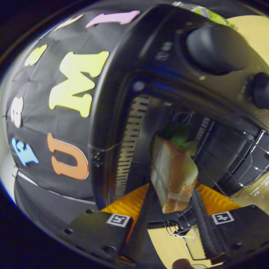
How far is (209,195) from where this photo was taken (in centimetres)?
8.1

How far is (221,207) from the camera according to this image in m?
0.058

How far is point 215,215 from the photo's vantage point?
49 mm

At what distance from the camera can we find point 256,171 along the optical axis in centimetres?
10.1

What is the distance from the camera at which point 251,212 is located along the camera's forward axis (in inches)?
1.34

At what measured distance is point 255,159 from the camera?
10.6 cm

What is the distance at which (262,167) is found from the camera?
0.092m

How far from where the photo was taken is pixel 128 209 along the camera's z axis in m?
0.080

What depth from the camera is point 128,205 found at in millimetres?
87
